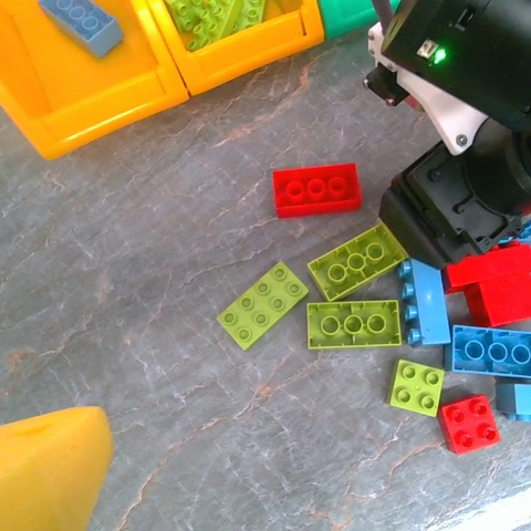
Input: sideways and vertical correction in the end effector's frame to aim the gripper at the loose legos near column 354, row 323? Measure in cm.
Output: Right: 2.0 cm, then down: 9.9 cm
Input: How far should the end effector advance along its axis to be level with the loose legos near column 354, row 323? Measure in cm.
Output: 19.1 cm
